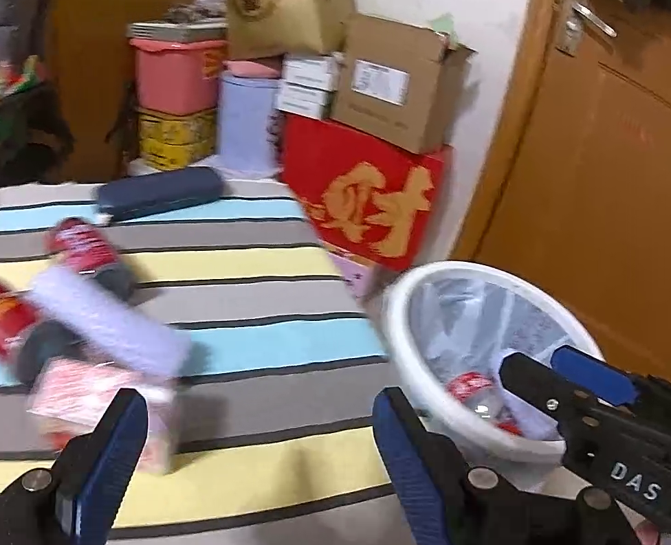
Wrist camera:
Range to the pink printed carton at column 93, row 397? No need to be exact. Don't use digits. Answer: one hundred seventy-two millimetres
